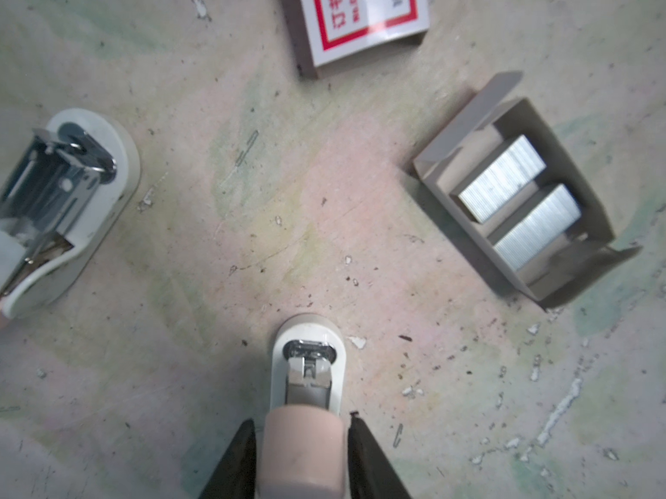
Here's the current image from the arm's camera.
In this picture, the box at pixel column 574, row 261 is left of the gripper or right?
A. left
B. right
B.

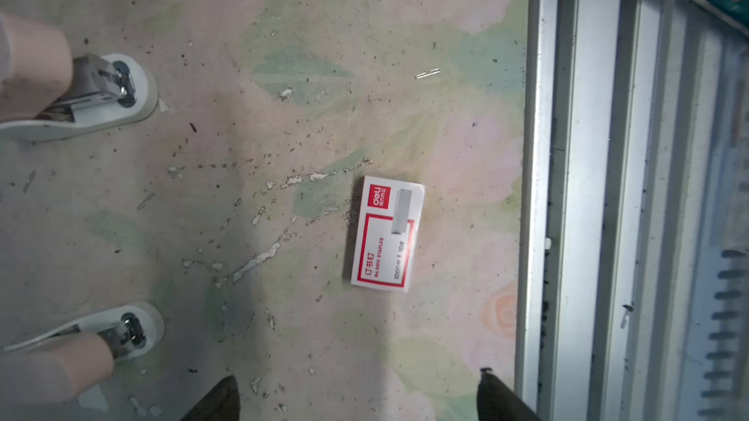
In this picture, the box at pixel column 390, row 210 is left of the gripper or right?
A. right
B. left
A.

